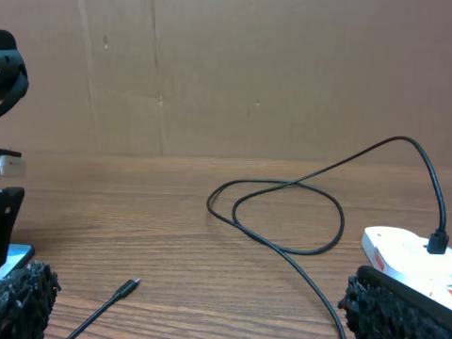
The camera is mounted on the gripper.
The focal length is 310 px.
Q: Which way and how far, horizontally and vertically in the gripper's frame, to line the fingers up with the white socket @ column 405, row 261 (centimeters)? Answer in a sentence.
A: Move 19.3cm right and 13.2cm down.
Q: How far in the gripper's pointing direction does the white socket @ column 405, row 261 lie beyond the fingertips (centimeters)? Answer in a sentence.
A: I'd say 15.9cm.
